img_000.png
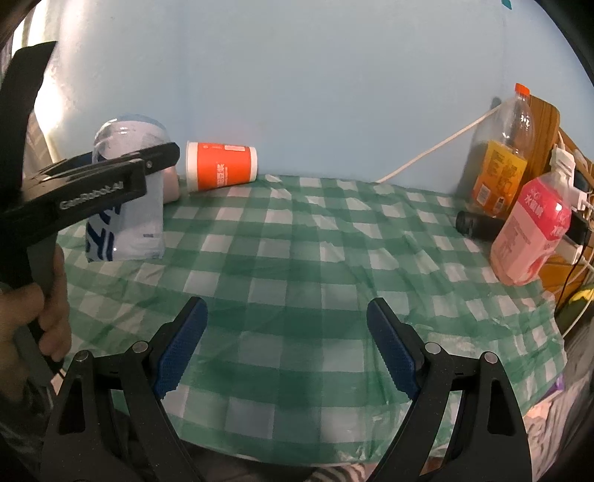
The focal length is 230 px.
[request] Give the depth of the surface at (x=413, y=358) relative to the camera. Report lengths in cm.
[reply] 6.5 cm.
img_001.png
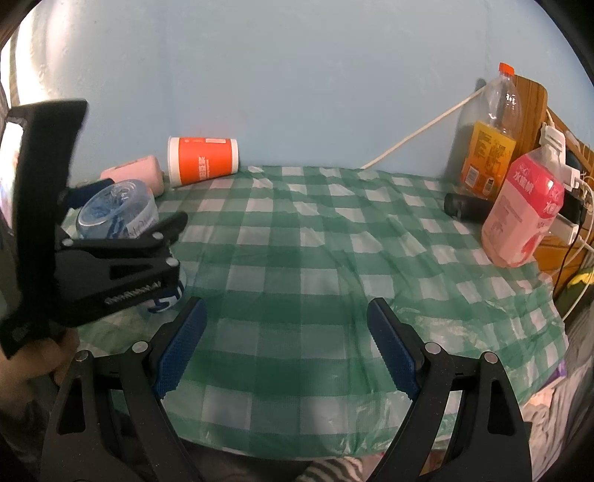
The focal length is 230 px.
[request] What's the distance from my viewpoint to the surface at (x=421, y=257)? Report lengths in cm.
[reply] 23.3 cm.
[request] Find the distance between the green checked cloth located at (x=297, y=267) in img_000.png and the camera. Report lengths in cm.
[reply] 24.6 cm.
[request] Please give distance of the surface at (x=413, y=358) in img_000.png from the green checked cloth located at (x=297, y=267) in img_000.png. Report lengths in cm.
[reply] 18.5 cm.
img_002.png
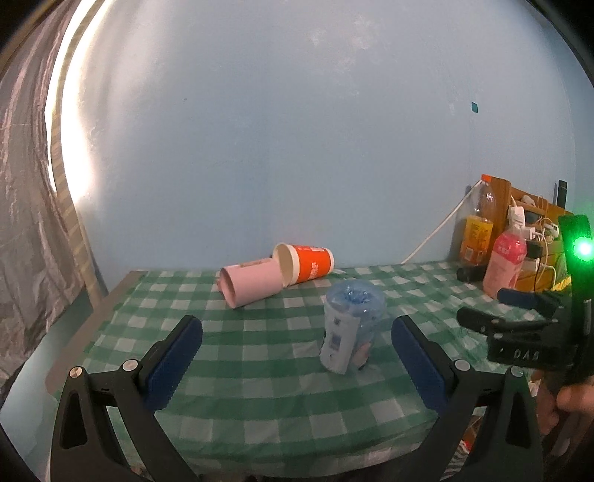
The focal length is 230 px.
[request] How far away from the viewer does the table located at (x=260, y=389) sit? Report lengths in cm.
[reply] 23.5 cm.
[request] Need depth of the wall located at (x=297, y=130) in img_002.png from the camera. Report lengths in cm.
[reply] 42.6 cm.
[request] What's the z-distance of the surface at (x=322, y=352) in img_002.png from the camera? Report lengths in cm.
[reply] 27.0 cm.
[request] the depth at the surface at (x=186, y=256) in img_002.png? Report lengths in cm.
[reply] 49.6 cm.
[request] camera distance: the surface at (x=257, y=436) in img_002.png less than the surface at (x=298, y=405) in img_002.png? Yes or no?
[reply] Yes.
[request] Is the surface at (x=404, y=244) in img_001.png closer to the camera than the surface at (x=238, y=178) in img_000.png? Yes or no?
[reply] Yes.
